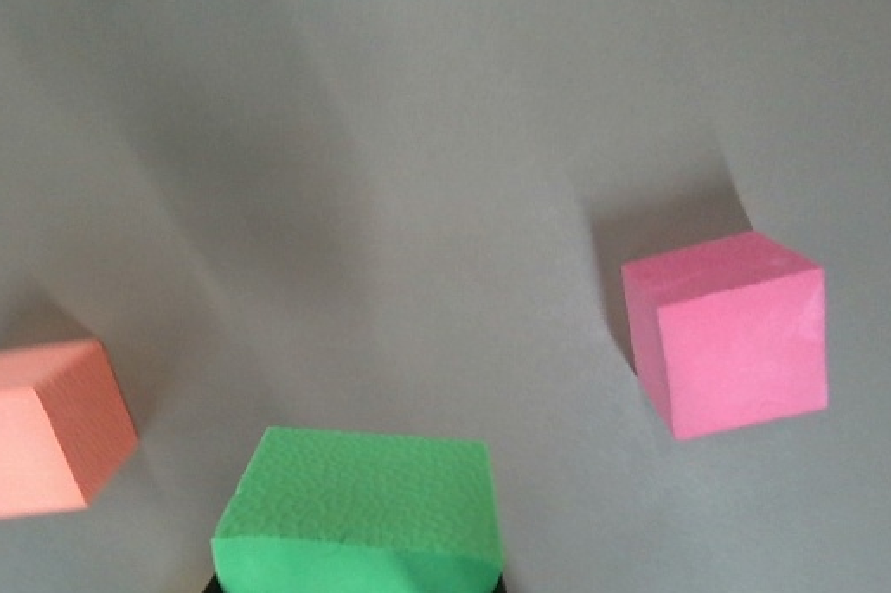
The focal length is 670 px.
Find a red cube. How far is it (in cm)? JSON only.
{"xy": [730, 351], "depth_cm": 25.2}
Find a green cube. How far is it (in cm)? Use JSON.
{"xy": [355, 512], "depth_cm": 13.9}
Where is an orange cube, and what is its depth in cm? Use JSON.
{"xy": [23, 427], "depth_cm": 28.7}
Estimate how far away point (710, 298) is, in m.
0.245
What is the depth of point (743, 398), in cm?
26.0
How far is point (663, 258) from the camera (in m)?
0.293
